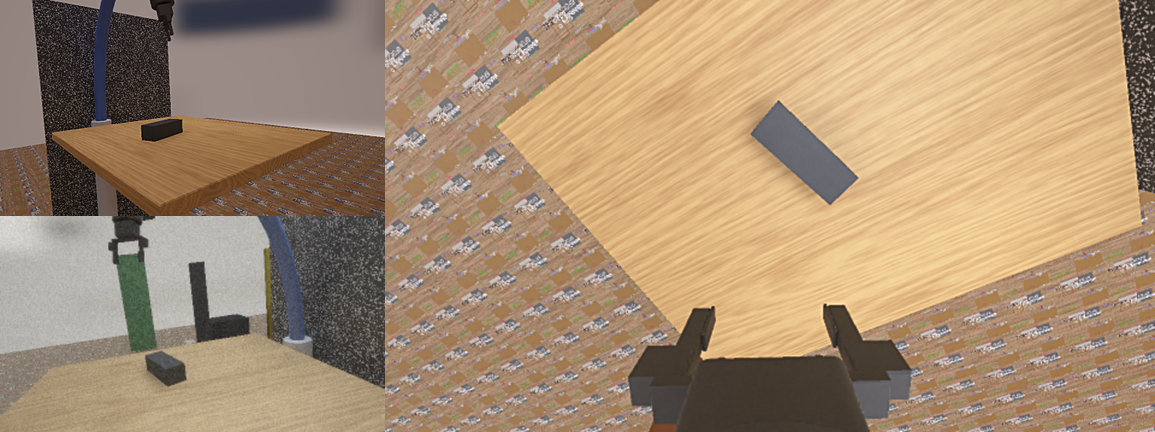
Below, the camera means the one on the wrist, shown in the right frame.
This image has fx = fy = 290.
Does the block at (804, 154) sit beyond the 0.9m mark from the camera? Return a boolean.
false
please estimate depth for the spot at pixel (501, 214)
In meters, please.
The distance between the lens and the spot at pixel (501, 214) is 1.40m.
Which one's further back, the spot at pixel (916, 20) or the spot at pixel (1022, 284)?
Comparing the spot at pixel (1022, 284) and the spot at pixel (916, 20), the more distant object is the spot at pixel (1022, 284).
